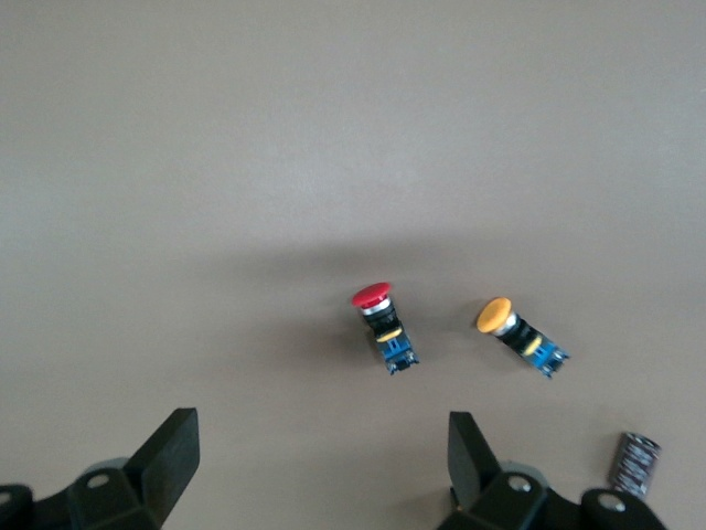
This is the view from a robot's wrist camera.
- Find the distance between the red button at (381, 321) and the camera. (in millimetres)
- 386mm
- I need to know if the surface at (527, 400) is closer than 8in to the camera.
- No
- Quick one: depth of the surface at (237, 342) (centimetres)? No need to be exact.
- 41cm
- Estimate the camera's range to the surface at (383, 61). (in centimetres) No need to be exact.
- 38cm
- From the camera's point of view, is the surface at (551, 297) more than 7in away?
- Yes
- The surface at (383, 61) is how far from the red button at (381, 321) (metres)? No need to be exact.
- 0.23m
